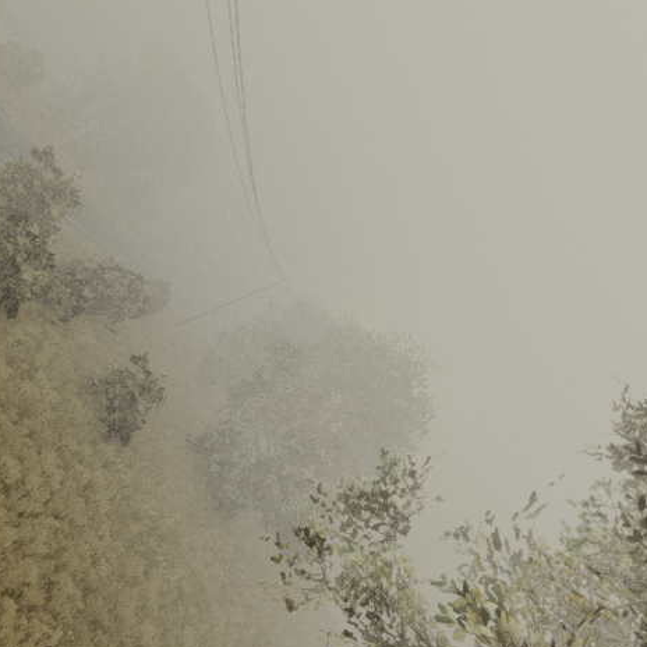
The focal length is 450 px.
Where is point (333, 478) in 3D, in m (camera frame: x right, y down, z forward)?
(0.63, 10.22, 30.86)

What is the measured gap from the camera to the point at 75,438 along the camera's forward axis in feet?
49.0

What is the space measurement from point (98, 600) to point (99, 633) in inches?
40.8

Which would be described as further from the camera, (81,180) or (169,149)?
(169,149)

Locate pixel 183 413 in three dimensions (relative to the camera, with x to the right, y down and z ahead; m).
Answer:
(-9.33, 5.79, 30.02)

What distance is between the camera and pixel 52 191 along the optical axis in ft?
59.8

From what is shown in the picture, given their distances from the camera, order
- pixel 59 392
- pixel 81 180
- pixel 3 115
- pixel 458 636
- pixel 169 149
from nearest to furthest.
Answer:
pixel 458 636 → pixel 59 392 → pixel 3 115 → pixel 81 180 → pixel 169 149

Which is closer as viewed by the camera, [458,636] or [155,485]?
[458,636]

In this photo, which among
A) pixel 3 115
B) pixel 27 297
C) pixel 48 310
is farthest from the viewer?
pixel 3 115

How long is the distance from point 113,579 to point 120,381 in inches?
263

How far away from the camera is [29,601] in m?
9.65

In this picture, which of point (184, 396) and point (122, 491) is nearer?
point (122, 491)

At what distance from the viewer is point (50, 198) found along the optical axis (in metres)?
18.2

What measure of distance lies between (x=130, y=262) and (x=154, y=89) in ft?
62.8

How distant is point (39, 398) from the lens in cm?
1388

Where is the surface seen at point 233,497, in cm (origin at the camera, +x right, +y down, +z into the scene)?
(-465, 874, 2361)
